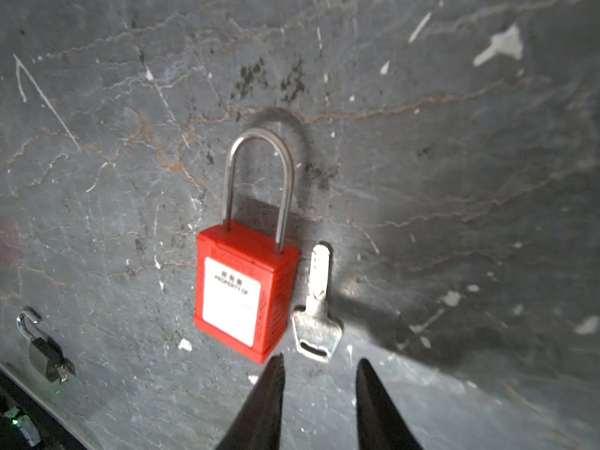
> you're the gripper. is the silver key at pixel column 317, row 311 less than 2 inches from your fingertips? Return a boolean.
true
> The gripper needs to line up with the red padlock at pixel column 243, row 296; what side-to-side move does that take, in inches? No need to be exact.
My estimate is 1 inch left.
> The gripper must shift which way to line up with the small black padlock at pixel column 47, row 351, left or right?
Left, that's it.
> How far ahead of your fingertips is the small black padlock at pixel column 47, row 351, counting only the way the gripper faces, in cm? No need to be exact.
10 centimeters along the approach axis.
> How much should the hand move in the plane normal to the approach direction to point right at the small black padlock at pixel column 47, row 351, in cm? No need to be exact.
Shift 25 centimeters left and 11 centimeters down.
